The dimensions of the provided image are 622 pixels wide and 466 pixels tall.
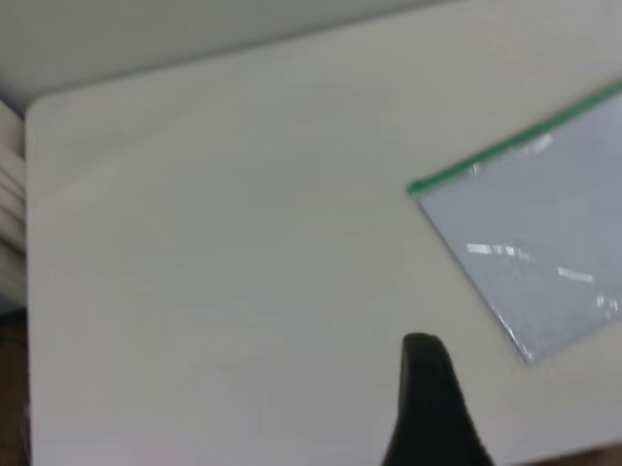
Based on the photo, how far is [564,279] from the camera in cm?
63.8

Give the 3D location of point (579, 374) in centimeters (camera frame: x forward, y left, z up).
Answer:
(60.3, -26.3, -13.5)

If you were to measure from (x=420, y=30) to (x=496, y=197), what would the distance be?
0.25 meters

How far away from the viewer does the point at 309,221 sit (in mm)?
688

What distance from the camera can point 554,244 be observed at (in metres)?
0.65

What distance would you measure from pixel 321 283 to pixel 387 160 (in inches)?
6.73

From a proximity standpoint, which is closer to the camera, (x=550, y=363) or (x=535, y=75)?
(x=550, y=363)

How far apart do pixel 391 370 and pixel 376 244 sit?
566 mm

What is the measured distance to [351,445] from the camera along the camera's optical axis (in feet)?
1.96

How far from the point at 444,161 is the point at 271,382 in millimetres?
322

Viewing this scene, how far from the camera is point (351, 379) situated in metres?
0.62

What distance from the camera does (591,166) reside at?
0.68m

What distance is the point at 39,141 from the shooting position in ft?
2.50

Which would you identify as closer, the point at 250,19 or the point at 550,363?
the point at 550,363

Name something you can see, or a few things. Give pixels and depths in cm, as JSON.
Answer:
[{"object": "bag", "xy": [535, 253], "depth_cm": 65.0}]

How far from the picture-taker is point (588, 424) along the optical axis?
58.5cm

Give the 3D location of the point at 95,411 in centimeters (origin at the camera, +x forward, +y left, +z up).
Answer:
(63.1, 23.3, -18.0)
